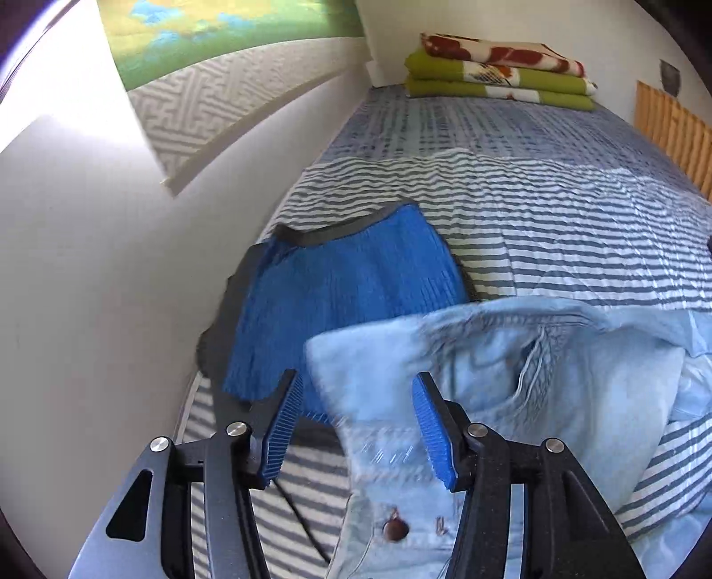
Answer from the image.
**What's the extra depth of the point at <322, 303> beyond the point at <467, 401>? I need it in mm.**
Roughly 76 millimeters.

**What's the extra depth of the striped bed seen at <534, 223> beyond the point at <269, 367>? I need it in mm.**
Roughly 122 millimeters.

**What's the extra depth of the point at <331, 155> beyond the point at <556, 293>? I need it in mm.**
Roughly 385 millimeters.

